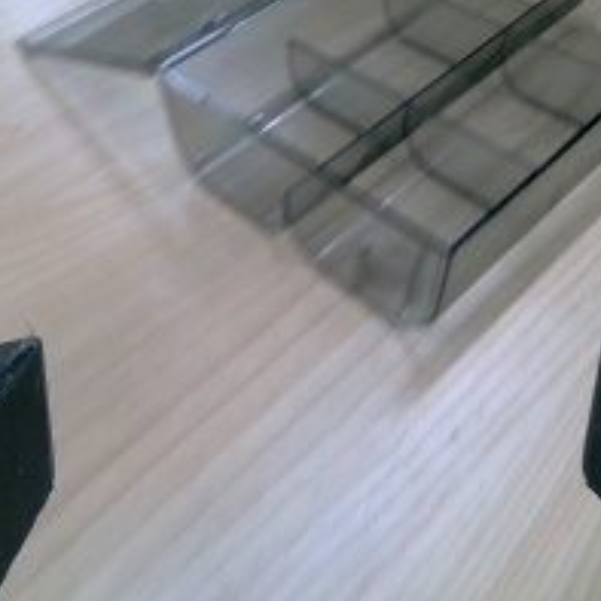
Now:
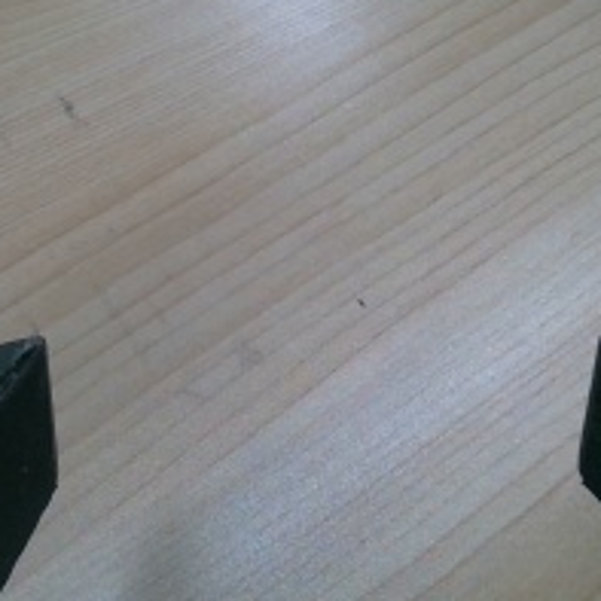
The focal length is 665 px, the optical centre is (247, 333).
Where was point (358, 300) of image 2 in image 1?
out of view
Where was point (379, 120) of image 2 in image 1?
[118, 554]
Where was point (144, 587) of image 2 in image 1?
out of view
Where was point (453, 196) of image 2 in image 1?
out of view
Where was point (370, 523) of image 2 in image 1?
out of view
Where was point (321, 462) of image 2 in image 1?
out of view
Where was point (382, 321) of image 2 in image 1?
out of view
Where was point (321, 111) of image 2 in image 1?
[60, 546]
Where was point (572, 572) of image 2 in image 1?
out of view
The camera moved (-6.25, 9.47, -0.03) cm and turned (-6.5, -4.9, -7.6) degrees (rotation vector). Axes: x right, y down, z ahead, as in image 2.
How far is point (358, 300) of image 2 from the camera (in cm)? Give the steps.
Match in image 1: out of view, so can't triangulate
Depth ≈ 16.0 cm
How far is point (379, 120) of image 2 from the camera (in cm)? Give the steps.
Match in image 1: (118, 554)
Lens distortion: small
With the camera's turn undone = (118, 554) rotated by (6.5, 4.9, 7.6) degrees = (157, 456)
Shift in y = 456 − 120 = 336 px
Pixels from centre = 456 − 333 = 123 px
Depth = (focal length × move down − pixels from centre × move ahead) / shift = (665 × 9.47 − 123 × (-0.03)) / 336 = (6297.55 − (-3.69)) / 336 = 6301.24 / 336 = 18.8 cm
